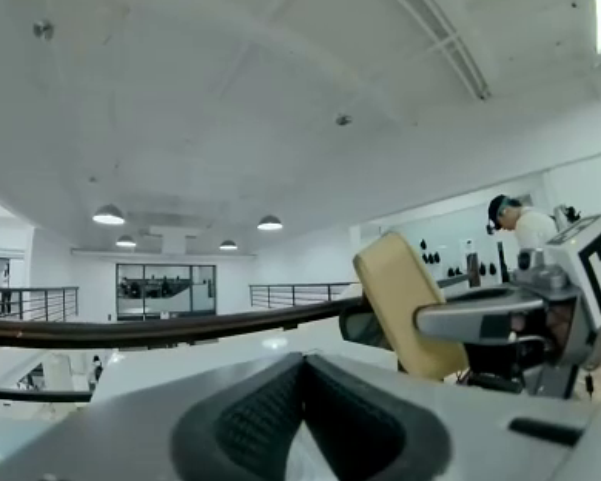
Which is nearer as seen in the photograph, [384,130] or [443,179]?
[443,179]

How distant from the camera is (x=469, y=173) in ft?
9.492

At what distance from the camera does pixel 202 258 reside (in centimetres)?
611.2

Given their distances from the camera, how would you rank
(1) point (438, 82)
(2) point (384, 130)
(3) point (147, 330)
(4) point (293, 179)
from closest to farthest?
(3) point (147, 330)
(1) point (438, 82)
(2) point (384, 130)
(4) point (293, 179)

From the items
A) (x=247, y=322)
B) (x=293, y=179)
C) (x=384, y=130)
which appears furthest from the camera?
(x=293, y=179)

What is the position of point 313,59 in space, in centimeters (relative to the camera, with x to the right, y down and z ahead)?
(13.7, -208.3, 226.7)

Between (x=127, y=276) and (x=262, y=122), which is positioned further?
(x=127, y=276)

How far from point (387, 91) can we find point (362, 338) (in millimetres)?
3334

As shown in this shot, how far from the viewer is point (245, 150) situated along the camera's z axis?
158.84 inches

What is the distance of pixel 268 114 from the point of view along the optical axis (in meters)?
3.267

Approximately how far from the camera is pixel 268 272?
6246mm

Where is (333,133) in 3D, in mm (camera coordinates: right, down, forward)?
(575, -1886, 3839)

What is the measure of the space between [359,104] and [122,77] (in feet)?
10.584

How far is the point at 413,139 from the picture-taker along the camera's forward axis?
347.5cm

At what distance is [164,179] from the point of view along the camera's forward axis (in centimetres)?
439.0

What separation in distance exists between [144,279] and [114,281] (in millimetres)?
892

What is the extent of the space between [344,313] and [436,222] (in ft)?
16.045

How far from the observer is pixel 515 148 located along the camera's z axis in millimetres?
2356

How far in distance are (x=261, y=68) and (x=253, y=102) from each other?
23.32 inches

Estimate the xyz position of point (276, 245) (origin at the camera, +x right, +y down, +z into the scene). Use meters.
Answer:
(-0.640, 0.146, 6.194)

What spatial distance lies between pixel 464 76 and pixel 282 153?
10.561 ft

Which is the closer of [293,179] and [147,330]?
[147,330]

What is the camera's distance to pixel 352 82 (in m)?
2.633
